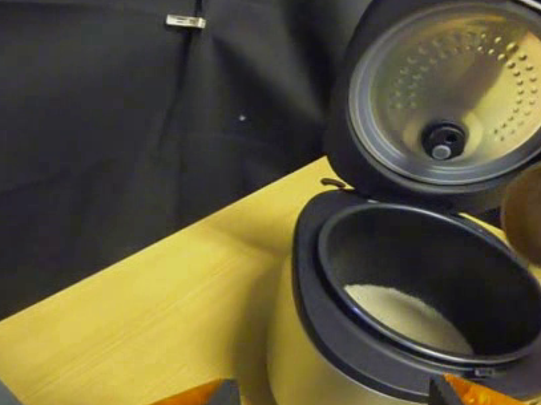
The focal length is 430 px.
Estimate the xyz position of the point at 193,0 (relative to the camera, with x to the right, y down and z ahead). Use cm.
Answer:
(-19.5, -52.3, 87.1)

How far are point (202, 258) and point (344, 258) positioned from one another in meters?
0.188

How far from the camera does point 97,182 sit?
900 mm

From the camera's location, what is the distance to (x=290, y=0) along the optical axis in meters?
0.863

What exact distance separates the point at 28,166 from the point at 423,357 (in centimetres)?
76.9

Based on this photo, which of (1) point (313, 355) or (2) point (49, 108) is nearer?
(1) point (313, 355)

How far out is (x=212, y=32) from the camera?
3.025 feet

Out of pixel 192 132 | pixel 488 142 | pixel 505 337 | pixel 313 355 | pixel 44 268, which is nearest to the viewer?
pixel 313 355

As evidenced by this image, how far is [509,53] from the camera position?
0.949 ft

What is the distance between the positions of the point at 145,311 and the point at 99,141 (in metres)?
0.582

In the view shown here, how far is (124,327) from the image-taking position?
0.370 metres

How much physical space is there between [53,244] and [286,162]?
58.3cm

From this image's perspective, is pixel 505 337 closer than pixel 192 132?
Yes

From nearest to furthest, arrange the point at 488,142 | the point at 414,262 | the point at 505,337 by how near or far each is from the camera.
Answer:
the point at 505,337
the point at 488,142
the point at 414,262

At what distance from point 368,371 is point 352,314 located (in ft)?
0.145

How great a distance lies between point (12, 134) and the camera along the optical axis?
25.97 inches

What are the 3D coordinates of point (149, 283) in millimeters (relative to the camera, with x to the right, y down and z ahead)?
(-131, 98, 435)

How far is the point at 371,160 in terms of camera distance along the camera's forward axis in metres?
0.377

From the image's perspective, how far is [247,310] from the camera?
434mm

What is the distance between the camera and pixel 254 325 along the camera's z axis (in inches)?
16.35

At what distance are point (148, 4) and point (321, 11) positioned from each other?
1.228 feet

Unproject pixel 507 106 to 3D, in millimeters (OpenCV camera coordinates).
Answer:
(210, -98, 330)

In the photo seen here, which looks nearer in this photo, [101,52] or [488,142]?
[488,142]
